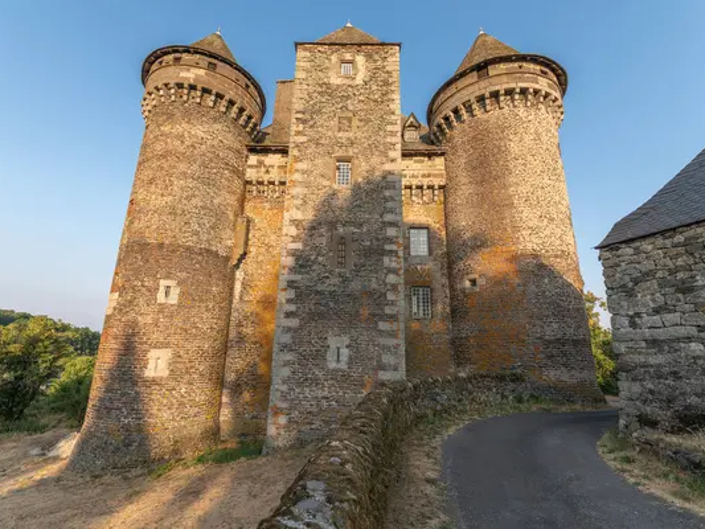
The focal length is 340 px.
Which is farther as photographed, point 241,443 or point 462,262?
point 462,262

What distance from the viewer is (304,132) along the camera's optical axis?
12742 mm

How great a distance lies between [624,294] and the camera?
24.7 feet

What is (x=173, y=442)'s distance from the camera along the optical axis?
11.0 metres

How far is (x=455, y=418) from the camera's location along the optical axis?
967 cm

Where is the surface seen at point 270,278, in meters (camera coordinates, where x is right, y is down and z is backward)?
(-3.46, 0.58, -14.35)

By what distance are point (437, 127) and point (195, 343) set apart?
14935mm

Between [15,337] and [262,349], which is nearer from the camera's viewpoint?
[262,349]

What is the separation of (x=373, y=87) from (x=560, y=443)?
12.9 meters

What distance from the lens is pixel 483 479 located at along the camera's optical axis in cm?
551

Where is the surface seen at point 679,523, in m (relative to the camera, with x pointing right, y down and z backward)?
(3.82, 3.03, -4.08)

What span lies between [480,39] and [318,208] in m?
14.2

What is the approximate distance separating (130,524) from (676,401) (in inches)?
425

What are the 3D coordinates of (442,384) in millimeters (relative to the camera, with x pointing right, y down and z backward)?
(2681, 3577, -10285)

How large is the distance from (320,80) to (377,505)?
14092 mm

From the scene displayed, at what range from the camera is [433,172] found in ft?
54.4

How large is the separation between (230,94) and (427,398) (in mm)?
14115

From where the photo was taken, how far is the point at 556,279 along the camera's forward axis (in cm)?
1378

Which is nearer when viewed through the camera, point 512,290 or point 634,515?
point 634,515

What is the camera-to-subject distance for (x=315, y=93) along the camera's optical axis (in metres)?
13.4

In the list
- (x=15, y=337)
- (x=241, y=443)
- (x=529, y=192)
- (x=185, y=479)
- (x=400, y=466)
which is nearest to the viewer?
(x=400, y=466)

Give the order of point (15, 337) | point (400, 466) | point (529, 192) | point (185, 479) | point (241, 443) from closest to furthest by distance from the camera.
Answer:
point (400, 466) → point (185, 479) → point (241, 443) → point (529, 192) → point (15, 337)

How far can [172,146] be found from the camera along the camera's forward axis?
43.3 feet
